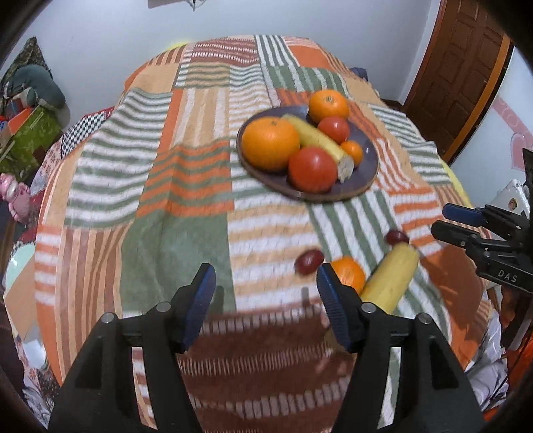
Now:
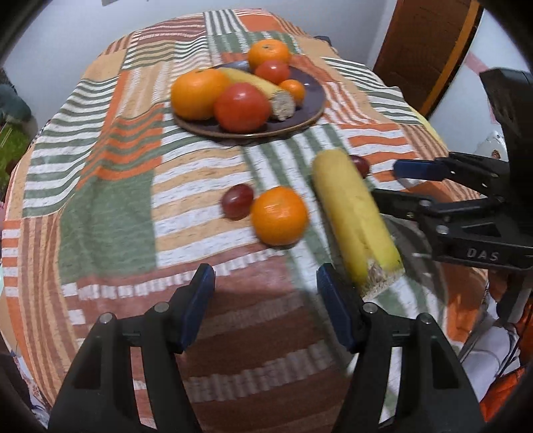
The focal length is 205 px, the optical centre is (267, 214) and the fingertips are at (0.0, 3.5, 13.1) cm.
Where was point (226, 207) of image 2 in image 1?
[301, 267]
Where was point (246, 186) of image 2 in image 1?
[318, 251]
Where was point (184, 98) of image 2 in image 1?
[258, 147]
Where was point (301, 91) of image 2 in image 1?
[359, 154]
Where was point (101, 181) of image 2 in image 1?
[169, 216]
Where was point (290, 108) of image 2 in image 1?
[350, 171]
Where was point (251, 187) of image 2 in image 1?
[321, 251]
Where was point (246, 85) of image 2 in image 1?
[319, 150]
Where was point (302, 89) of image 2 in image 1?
[360, 152]
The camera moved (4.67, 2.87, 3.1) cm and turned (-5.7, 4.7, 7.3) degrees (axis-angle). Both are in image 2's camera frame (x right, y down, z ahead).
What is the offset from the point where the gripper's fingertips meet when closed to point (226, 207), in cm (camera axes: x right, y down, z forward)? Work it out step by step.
Same point in image 1: (301, 267)
Lens distortion: small
Corrected for the turn = (301, 267) rotated by (5.7, -4.7, -7.3) degrees = (288, 242)
Parallax in x = 288 - 226 = 62 px
Pixels from centre = 288 - 267 = 21 px
Depth = (focal length × move right - pixels from centre × move ahead) / parallax = (205 × 4.67 - 21 × 3.1) / 62 = (957.35 - 65.1) / 62 = 892.25 / 62 = 14.4 cm
Right of the camera = (x - centre x) × depth / focal length = (226 - 267) × 14.4 / 205 = -2.9 cm
Down from the camera = (y - centre y) × depth / focal length = (207 - 214) × 14.4 / 205 = -0.5 cm
Offset = (right, down, depth) - fingertips = (-2.9, -0.5, 14.4) - (0.0, 3.5, 13.1) = (-2.9, -4.0, 1.3) cm
Is that point where the fingertips would close? no
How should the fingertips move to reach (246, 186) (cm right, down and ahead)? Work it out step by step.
Same point in image 1: (318, 251)
Lens distortion: small
Corrected for the turn = (318, 251) rotated by (5.7, -4.7, -7.3) degrees = (303, 224)
Parallax in x = 303 - 246 = 57 px
Pixels from centre = 303 - 267 = 36 px
Depth = (focal length × move right - pixels from centre × move ahead) / parallax = (205 × 4.67 - 36 × 3.1) / 57 = (957.35 - 111.6) / 57 = 845.75 / 57 = 14.8 cm
Right of the camera = (x - centre x) × depth / focal length = (246 - 267) × 14.8 / 205 = -1.5 cm
Down from the camera = (y - centre y) × depth / focal length = (186 - 214) × 14.8 / 205 = -2.0 cm
Offset = (right, down, depth) - fingertips = (-1.5, -2.0, 14.8) - (0.0, 3.5, 13.1) = (-1.5, -5.5, 1.7) cm
Is that point where the fingertips would close? no
